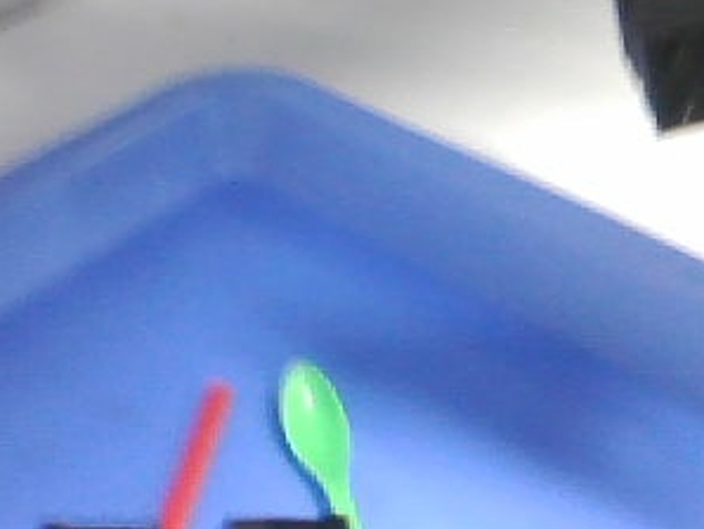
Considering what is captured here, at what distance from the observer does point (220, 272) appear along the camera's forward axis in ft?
1.179

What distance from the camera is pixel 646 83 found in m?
0.217

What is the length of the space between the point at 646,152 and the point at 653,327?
0.112 m

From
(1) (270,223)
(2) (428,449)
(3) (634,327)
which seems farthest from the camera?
(1) (270,223)

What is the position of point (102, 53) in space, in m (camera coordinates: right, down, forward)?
(-0.101, -0.086, 0.468)

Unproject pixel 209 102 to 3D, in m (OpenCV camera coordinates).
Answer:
(-0.047, -0.054, 0.387)

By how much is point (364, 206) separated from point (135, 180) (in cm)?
7.4

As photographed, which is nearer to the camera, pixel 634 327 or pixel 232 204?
pixel 634 327

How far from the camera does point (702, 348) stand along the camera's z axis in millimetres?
320

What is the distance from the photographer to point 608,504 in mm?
296

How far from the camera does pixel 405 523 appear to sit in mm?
288

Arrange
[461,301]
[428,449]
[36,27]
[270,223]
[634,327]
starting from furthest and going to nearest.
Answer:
[36,27]
[270,223]
[461,301]
[634,327]
[428,449]

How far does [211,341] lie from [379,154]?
81 millimetres

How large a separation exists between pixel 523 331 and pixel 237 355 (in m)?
0.082

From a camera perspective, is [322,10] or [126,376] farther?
[322,10]

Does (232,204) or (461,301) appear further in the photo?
(232,204)

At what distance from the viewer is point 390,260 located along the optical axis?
36.7 centimetres

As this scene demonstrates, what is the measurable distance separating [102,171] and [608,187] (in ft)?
0.551

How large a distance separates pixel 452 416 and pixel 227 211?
0.365ft

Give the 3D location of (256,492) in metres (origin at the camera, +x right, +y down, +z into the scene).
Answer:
(-0.024, 0.058, 0.293)

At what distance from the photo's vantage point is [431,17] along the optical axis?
49.5cm

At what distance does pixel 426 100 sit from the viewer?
44.5 centimetres

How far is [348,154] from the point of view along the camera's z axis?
37.3 cm
